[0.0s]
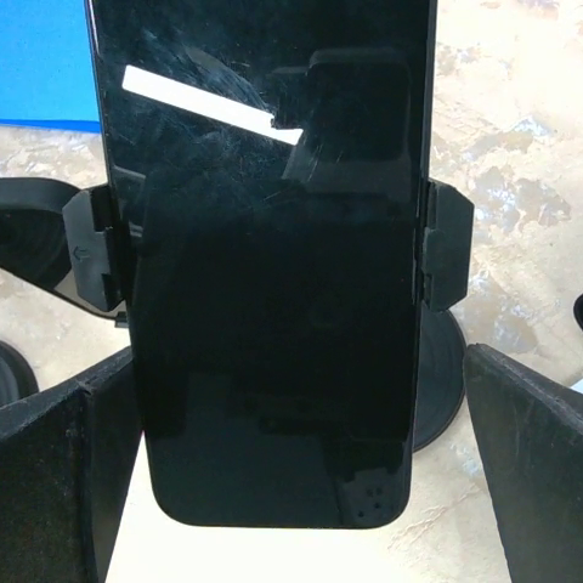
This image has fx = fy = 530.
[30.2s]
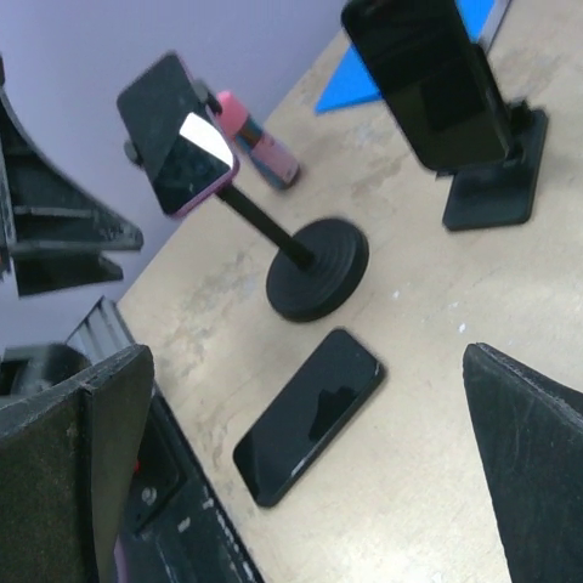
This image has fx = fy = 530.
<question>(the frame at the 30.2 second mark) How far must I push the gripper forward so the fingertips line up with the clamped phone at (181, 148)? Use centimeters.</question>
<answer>26.1cm.</answer>
